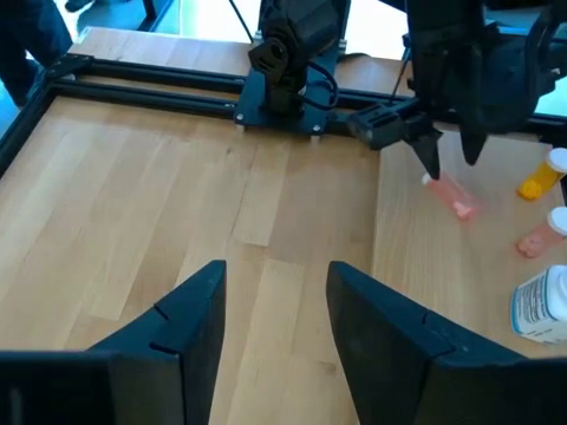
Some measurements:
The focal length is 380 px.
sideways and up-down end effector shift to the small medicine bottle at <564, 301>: right 242 mm, down 110 mm
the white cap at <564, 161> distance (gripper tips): 405 mm
